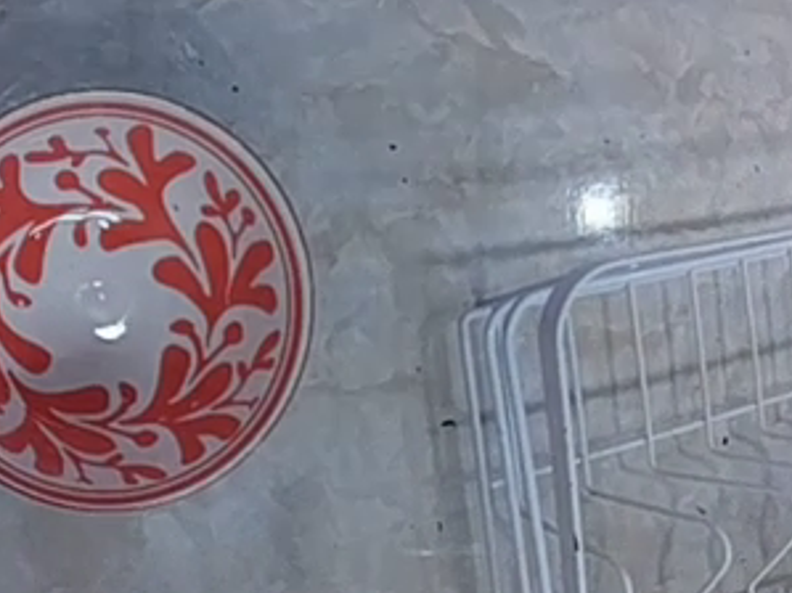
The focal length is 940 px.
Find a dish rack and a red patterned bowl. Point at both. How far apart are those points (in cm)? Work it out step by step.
Dish rack: pixel (735, 427), depth ≈ 38.7 cm
Red patterned bowl: pixel (104, 289), depth ≈ 28.8 cm
Difference across the image ≈ 25.8 cm
Depth difference = 38.7 - 28.8 = 9.9 cm
Straight-line distance = sqrt(difference across the image^2 + depth difference^2) = sqrt(25.8^2 + 9.9^2) = 27.6 cm
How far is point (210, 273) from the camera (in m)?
0.288
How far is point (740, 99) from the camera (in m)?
0.401
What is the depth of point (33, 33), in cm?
30.8
